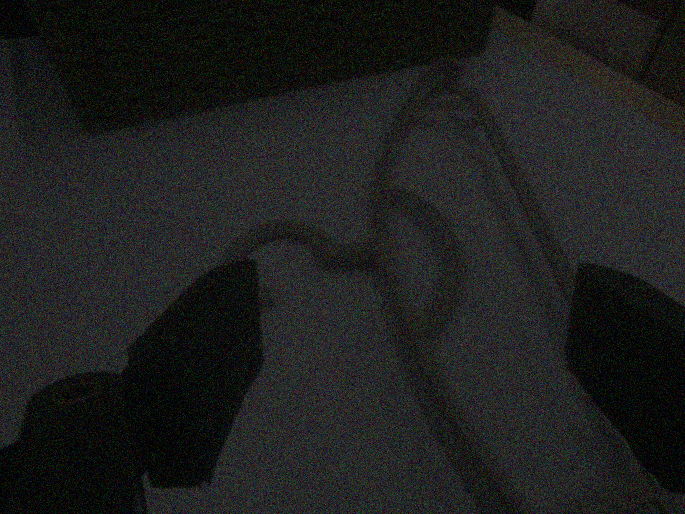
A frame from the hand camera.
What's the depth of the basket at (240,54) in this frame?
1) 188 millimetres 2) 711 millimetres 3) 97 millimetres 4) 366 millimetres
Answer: 4)
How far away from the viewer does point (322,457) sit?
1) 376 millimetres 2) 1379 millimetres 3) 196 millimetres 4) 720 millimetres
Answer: 3)
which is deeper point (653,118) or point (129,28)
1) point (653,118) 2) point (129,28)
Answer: 1)
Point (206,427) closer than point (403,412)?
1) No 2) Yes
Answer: 2)
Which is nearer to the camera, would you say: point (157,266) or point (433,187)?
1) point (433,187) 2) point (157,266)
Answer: 2)
